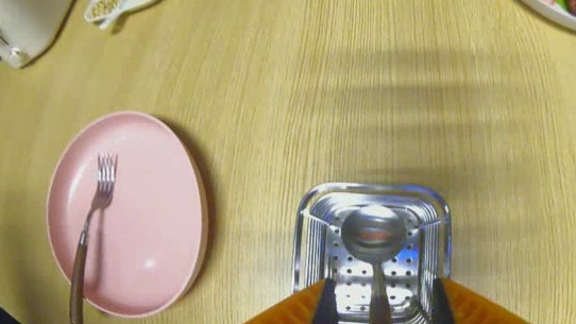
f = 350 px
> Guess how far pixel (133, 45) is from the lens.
~37.5 centimeters
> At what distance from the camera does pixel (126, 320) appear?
~26.8 centimeters
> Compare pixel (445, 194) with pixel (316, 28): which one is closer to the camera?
pixel (445, 194)
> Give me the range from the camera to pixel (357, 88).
~28.3 centimeters
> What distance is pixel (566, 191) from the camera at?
~20.8 centimeters
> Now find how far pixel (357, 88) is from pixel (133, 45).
~28.4 centimeters
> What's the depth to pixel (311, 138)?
~28.0 centimeters
